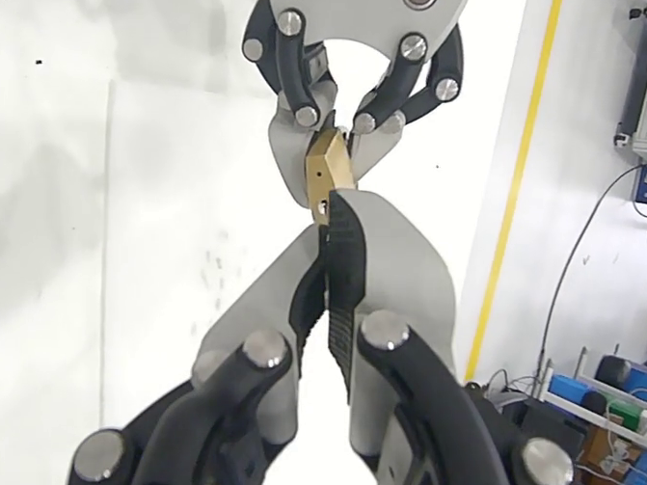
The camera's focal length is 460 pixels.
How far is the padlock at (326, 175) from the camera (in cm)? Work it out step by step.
Actual size ~ 1.9 cm
Edge pixels: (305, 178), (352, 172)
Apparent size = sqrt((352 - 305)**2 + (178 - 172)**2) = 47 px
Depth = focal length * actual size / apparent size = 460 * 1.9 / 47 = 18.6 cm
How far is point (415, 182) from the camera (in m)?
0.441
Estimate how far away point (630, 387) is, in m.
3.941
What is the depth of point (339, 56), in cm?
35.0
